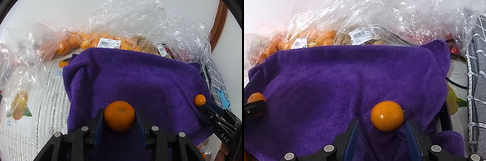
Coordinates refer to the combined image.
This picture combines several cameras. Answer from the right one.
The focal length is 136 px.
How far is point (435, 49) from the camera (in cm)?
21.0
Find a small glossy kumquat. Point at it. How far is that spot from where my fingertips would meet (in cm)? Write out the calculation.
Where the fingertips would meet: pixel (383, 125), depth: about 12.9 cm
Small glossy kumquat: pixel (387, 116), depth: about 13.2 cm
Ahead = object depth - fingertip depth = 13.2 - 12.9 = 0.3 cm
Right of the fingertips: about 0.4 cm
Down from the fingertips: about -0.9 cm
Total distance = sqrt(ahead^2 + right^2 + down^2) = sqrt(0.3^2 + 0.4^2 + (-0.9)^2) = 1.0 cm
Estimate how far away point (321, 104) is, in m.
0.17
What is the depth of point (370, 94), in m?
0.18
